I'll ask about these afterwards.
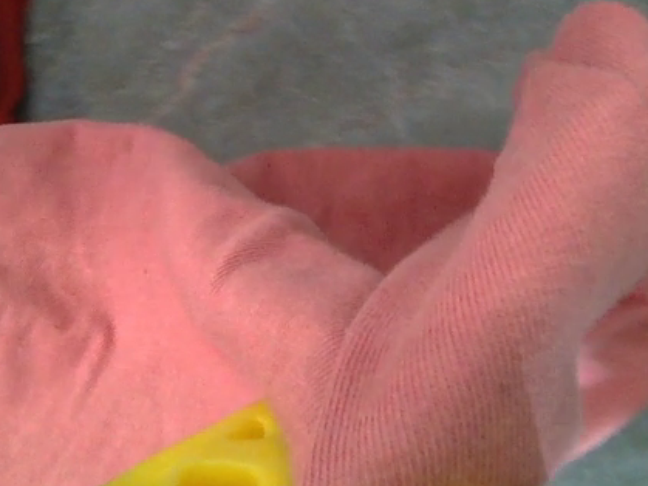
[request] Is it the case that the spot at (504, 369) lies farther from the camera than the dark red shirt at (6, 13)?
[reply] No.
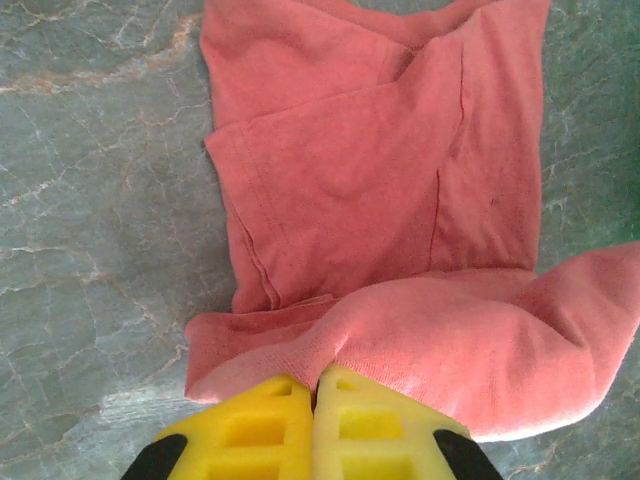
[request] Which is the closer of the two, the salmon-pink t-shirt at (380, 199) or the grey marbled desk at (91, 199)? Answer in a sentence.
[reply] The grey marbled desk is closest.
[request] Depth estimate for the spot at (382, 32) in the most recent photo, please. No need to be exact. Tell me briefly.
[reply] Close to 250 mm.
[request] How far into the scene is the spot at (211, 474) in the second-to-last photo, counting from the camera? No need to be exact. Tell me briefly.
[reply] 73 mm or so.
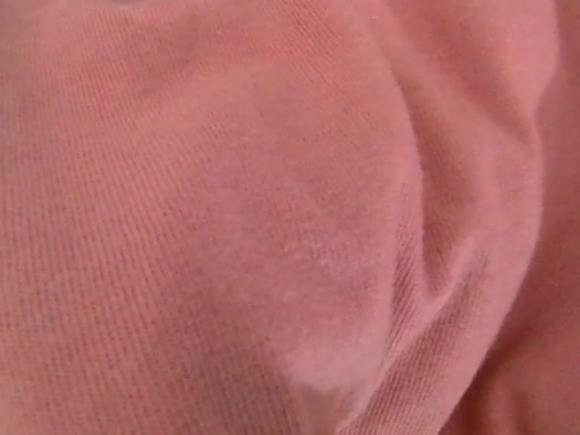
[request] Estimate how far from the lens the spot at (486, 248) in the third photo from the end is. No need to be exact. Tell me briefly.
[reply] About 73 mm.
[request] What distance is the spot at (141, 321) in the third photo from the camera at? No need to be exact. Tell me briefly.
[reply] About 64 mm.
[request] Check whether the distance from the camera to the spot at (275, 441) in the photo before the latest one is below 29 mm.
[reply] No.
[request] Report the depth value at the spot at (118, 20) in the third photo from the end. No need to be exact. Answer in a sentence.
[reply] It's roughly 444 mm from the lens.
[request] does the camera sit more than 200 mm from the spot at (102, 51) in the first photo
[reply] Yes.
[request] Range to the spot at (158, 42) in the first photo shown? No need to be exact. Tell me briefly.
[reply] Roughly 427 mm from the viewpoint.
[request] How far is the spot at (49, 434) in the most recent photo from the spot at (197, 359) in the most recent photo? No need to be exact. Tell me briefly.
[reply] ~17 mm
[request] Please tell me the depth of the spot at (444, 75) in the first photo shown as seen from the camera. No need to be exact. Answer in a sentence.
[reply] The depth is 331 mm.
